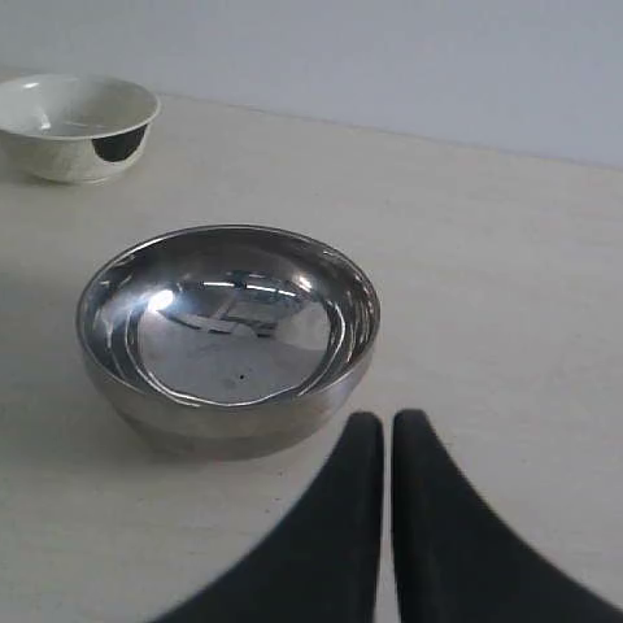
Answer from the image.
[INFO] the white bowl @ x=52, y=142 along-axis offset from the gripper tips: 35 cm
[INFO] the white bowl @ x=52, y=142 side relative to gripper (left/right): Left
